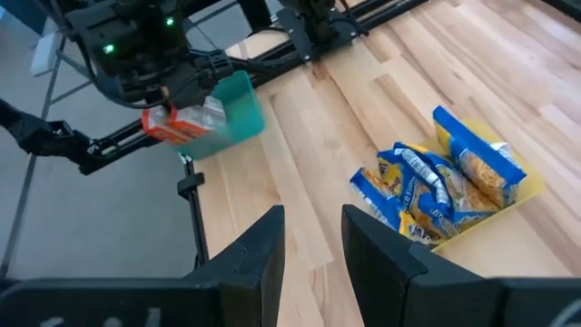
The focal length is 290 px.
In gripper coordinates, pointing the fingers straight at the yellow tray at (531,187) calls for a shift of 317 mm to the right and 109 mm down.
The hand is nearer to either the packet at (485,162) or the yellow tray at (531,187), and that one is the packet.
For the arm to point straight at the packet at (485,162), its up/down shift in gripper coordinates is 51 mm down.
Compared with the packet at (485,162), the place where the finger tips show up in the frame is lower.
